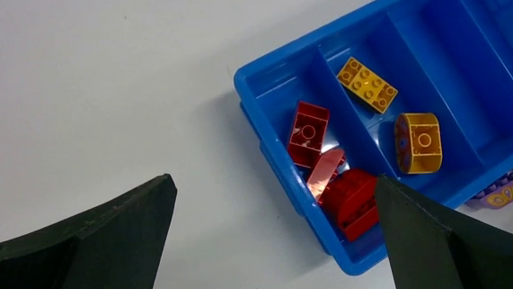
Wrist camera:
Operator: Which way should the purple lego near (506, 191) be pushed to move it toward the middle of the photo, right or left?
Robot: left
Operator: I want a half-size crop that includes the purple lego near (506, 191). Which half do I discard, right or left?
Robot: left
